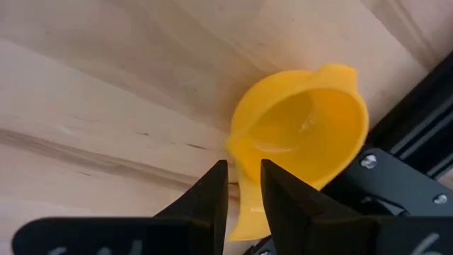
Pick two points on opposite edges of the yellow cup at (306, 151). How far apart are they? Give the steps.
Real size: about 6.6 cm
Endpoints: (230, 154), (359, 149)
Size in the image = sqrt((359 - 230)^2 + (154 - 149)^2) = 129 px
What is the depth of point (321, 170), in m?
0.125
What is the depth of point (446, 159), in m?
0.162
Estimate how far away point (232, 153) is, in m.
0.122
